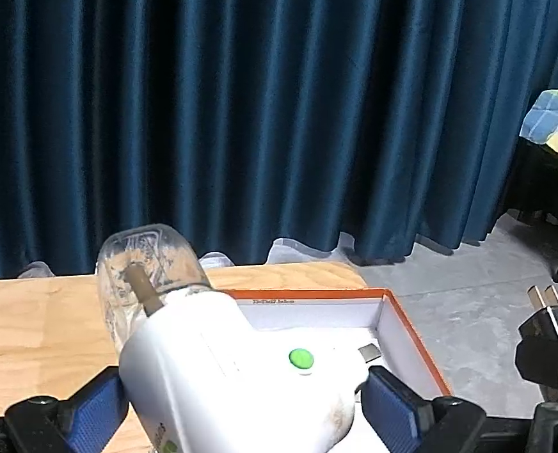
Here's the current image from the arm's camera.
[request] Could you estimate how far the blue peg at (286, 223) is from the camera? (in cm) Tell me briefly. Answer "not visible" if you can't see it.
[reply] not visible
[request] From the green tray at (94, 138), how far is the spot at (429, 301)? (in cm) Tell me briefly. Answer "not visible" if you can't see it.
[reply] not visible
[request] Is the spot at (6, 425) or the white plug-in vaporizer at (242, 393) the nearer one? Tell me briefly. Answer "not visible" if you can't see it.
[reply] Pretty sure it's the spot at (6, 425).
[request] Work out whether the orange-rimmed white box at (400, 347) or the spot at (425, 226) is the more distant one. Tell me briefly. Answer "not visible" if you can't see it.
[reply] The spot at (425, 226) lies farther out.
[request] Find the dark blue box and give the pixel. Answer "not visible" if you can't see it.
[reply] not visible
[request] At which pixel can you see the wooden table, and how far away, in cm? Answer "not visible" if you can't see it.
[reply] (18, 335), 39.2 centimeters
